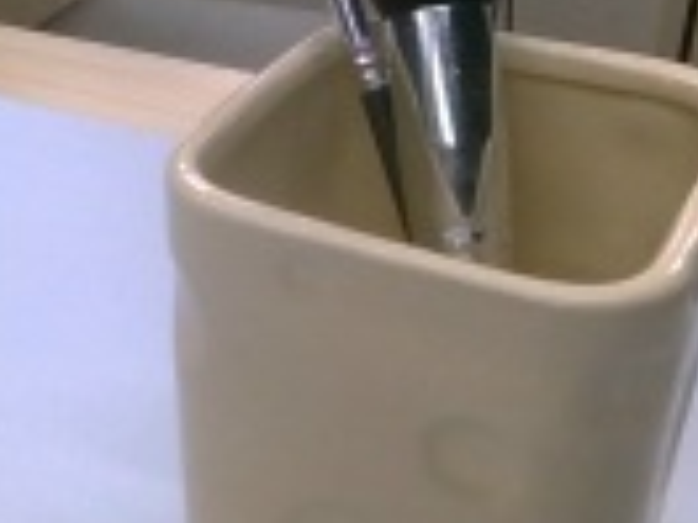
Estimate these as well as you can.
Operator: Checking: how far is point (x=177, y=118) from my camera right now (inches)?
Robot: Roughly 18.6 in.
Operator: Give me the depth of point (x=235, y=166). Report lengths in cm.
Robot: Roughly 19.9 cm.
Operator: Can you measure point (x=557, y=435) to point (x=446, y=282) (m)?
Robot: Roughly 0.028 m.
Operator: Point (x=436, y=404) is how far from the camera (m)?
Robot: Roughly 0.173 m.
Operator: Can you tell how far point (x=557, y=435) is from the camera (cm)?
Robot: Roughly 17.0 cm.
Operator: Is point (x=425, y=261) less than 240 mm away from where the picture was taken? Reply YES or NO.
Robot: YES.
